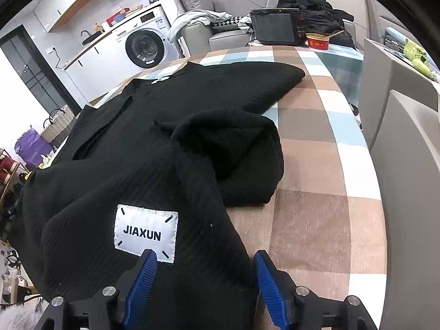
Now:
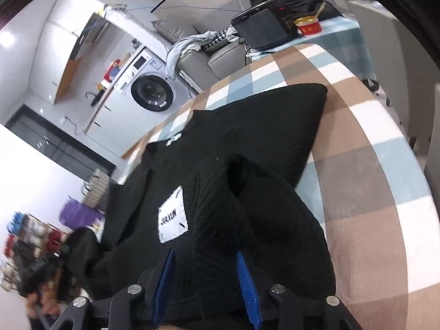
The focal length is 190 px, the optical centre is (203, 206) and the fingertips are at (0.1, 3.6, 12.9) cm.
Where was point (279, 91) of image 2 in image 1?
[267, 64]
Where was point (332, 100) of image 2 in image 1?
[306, 82]
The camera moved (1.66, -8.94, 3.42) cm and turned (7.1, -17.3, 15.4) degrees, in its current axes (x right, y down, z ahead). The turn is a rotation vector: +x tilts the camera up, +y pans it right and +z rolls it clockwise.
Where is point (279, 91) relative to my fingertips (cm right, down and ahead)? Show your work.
In image 1: (267, 64)
Lens distortion: too large to triangulate
Depth ≈ 21.3 cm
Right of the camera ≈ 10.7 cm
Down from the camera ≈ -16.0 cm
From the fingertips = (right, down, depth) − fingertips = (10.7, -16.0, 21.3) − (0.1, 3.6, 12.9) = (10.6, -19.6, 8.4) cm
Would closing now pinch that exact spot? no
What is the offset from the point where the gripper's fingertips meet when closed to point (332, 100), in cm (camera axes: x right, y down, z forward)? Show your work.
In image 1: (306, 82)
Lens distortion: too large to triangulate
Depth ≈ 16.2 cm
Right of the camera ≈ 15.7 cm
Down from the camera ≈ -12.9 cm
From the fingertips = (right, down, depth) − fingertips = (15.7, -12.9, 16.2) − (0.1, 3.6, 12.9) = (15.6, -16.5, 3.3) cm
Would closing now pinch that exact spot? no
